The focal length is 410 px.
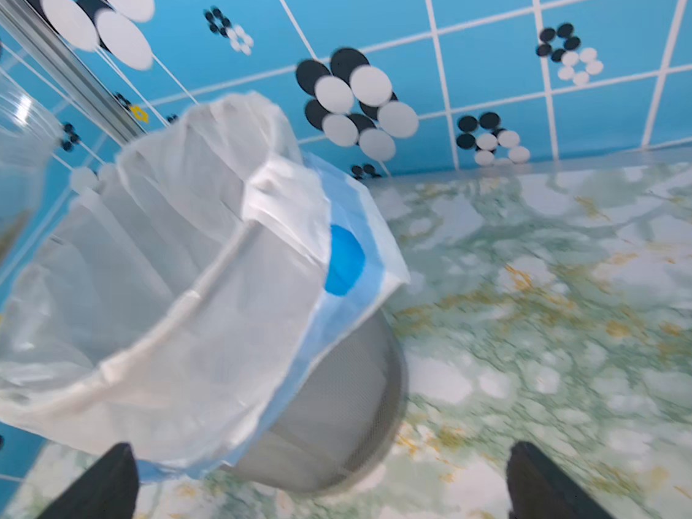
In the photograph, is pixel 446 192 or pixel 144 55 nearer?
pixel 446 192

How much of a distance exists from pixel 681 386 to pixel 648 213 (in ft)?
0.52

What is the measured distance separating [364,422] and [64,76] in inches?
26.81

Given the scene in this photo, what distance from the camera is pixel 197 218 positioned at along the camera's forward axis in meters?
0.38

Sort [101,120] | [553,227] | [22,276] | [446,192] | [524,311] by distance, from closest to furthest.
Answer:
[22,276], [524,311], [553,227], [446,192], [101,120]

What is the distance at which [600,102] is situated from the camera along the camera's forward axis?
1.483 ft

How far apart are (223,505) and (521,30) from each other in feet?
1.76

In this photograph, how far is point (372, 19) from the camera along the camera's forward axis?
1.485ft

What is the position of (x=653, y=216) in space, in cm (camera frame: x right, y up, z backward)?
(28.4, 3.9, -40.8)

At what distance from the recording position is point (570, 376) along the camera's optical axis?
36.1 cm

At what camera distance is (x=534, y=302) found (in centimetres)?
40.7

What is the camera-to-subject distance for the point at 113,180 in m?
0.34

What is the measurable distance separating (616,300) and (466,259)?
0.14 metres

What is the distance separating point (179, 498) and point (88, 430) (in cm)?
28.7

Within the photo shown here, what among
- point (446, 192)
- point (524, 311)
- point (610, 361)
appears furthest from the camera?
point (446, 192)

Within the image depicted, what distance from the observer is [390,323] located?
45.7 centimetres

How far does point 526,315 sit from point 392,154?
11.40 inches

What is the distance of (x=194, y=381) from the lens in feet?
0.68

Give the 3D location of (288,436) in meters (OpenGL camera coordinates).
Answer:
(-0.042, -0.117, -0.299)

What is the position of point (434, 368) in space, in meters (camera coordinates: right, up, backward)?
(0.083, -0.096, -0.412)

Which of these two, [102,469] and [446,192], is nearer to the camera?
[102,469]

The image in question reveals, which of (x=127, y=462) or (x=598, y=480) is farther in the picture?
(x=598, y=480)

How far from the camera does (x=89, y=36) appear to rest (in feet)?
1.92
